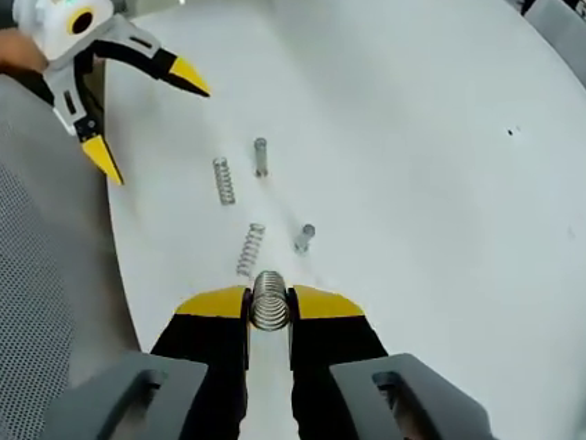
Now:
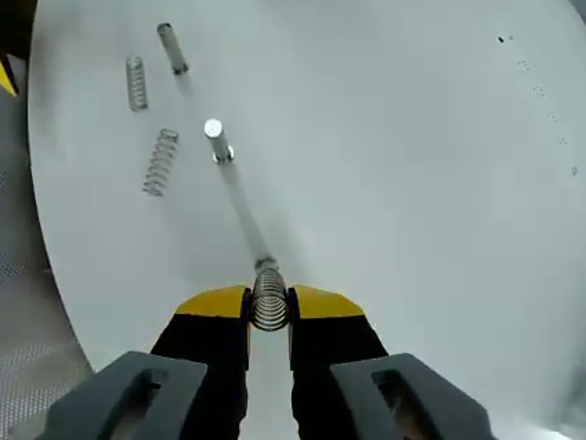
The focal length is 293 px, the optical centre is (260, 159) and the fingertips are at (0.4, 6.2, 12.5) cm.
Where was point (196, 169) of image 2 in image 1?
[279, 257]
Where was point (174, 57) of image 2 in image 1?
[259, 163]
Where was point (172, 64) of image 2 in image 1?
[256, 168]
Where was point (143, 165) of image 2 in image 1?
[235, 252]
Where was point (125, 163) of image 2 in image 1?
[217, 250]
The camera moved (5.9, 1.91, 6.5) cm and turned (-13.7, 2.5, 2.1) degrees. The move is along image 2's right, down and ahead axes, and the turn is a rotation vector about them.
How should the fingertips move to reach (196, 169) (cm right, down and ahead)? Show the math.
In image 1: (279, 257)
Lens distortion: small
With the camera's turn undone = (279, 257) rotated by (13.7, -2.5, -2.1) degrees = (268, 183)
Parallax in x = 268 - 196 = 72 px
Pixels from centre = 268 - 260 = 8 px
Depth = (focal length * move right - pixels from centre * move ahead) / parallax = (293 * 5.9 - 8 * 6.5) / 72 = (1728.7 - 52) / 72 = 1676.7 / 72 = 23.3 cm
Right of the camera = (x - centre x) * depth / focal length = (196 - 260) * 23.3 / 293 = -5.1 cm
Down from the camera = (y - centre y) * depth / focal length = (169 - 159) * 23.3 / 293 = 0.8 cm
From the fingertips = (right, down, depth) - fingertips = (-5.1, 0.8, 23.3) - (0.4, 6.2, 12.5) = (-5.5, -5.4, 10.8) cm
Between the fingers? no
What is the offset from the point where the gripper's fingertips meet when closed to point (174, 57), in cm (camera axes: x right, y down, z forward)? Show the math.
In image 1: (259, 163)
Lens distortion: too large to triangulate
Estimated depth: about 22.6 cm
Right of the camera: about -7.1 cm
Down from the camera: about -8.5 cm
From the fingertips = (right, down, depth) - fingertips = (-7.1, -8.5, 22.6) - (0.4, 6.2, 12.5) = (-7.5, -14.7, 10.1) cm
Between the fingers? no
